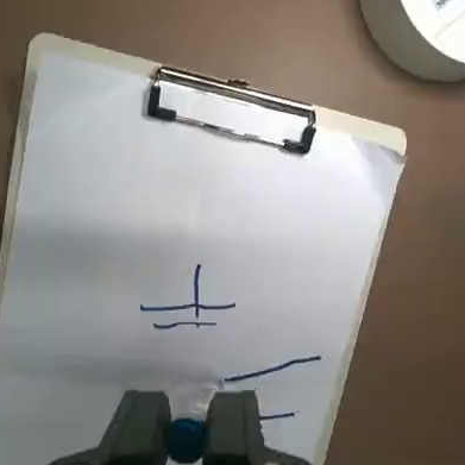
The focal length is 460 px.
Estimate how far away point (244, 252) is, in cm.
27.5
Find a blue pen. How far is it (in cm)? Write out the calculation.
Location: (186, 439)
Edge pixels: (186, 418), (186, 463)
Size in the image = 463 - 418 = 45 px
True size ≈ 1.3 cm
Distance = focal length × true size / size in the image = 460 × 1.3 / 45 = 13.3 cm
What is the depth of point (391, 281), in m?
0.299
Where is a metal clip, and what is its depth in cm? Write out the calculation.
Location: (232, 111)
Edge pixels: (150, 88), (315, 130)
Size in the image = √((315 - 150)² + (130 - 88)²) = 170 px
True size ≈ 9.5 cm
Distance = focal length × true size / size in the image = 460 × 9.5 / 170 = 25.7 cm
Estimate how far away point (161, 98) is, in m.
0.246
